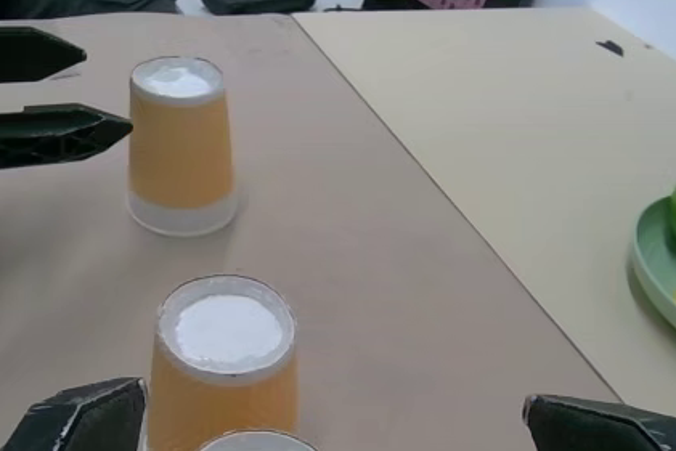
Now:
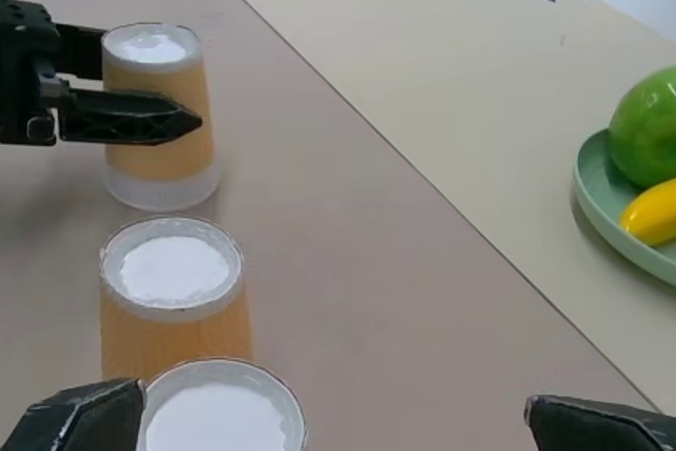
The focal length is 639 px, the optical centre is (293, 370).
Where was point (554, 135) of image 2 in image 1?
[613, 197]
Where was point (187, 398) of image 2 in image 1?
out of view
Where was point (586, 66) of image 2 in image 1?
[651, 125]
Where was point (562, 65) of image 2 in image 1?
[626, 122]
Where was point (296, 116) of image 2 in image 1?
[353, 161]
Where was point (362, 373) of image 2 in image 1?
[402, 435]
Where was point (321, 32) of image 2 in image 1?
[384, 76]
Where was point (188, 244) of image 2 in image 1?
[243, 304]
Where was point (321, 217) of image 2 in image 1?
[372, 268]
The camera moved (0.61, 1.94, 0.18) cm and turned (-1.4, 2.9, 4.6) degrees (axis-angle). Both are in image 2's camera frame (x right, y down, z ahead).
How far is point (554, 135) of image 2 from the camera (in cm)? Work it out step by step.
In image 1: (613, 197)
Lens distortion: small
With the camera's turn undone = (613, 197) rotated by (1.4, -2.9, -4.6) degrees = (561, 161)
Shift in y = 161 - 135 = 26 px
Pixels from centre = 161 - 370 = -209 px
Depth = (focal length · move down - pixels from centre · move ahead) / shift = (639 · 1.94 - (-209) · 0.18) / 26 = (1239.66 - (-37.62)) / 26 = 1277.28 / 26 = 49.1 cm
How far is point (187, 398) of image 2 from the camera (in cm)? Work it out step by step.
In image 1: out of view, so can't triangulate
Depth ≈ 19.4 cm
